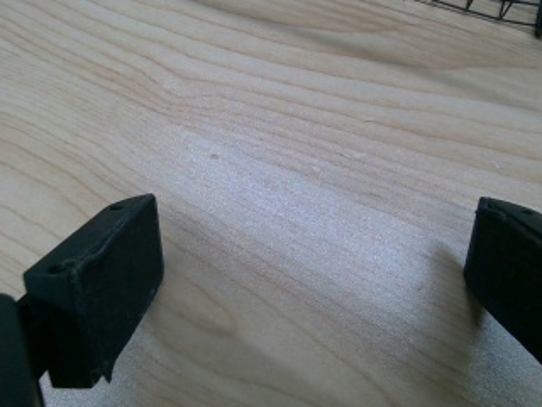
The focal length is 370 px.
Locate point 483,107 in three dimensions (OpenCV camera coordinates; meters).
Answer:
(0.073, -0.033, 0.124)

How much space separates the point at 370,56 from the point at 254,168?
6.4 cm

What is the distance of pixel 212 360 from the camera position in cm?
9.2

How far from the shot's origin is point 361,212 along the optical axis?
4.25 inches

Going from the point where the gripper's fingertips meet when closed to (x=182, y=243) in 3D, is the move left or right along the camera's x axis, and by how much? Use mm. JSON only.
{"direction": "left", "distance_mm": 37}

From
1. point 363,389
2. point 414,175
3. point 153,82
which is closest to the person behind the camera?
point 363,389

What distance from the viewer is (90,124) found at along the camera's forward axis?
0.125 meters

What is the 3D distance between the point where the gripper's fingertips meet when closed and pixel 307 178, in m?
0.014

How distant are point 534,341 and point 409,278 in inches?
1.38

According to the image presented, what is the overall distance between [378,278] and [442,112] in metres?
0.064

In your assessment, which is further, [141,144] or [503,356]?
[141,144]

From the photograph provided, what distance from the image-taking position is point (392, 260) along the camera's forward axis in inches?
3.99

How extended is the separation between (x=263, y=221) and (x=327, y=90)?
5.4 centimetres

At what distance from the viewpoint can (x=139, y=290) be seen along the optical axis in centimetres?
8.1

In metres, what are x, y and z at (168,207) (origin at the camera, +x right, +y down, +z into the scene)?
(-0.030, 0.001, 0.111)

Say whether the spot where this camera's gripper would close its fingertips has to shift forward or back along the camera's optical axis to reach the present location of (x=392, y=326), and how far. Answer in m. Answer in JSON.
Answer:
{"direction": "back", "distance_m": 0.018}

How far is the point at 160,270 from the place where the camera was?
3.95 inches

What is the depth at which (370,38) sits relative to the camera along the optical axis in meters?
0.140

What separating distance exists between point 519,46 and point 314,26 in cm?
7.9

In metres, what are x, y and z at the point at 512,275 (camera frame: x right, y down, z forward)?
(0.048, 0.014, 0.072)

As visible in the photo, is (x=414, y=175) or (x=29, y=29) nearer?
(x=414, y=175)

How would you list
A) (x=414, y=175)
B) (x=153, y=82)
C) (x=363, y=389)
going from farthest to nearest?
1. (x=153, y=82)
2. (x=414, y=175)
3. (x=363, y=389)

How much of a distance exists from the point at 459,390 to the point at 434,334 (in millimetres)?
13

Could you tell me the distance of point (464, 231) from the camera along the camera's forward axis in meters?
0.104

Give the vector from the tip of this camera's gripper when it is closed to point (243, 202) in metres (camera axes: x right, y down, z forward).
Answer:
(-0.021, -0.007, -0.001)

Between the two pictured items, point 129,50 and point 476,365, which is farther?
point 129,50

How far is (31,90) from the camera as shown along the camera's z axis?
0.133 metres
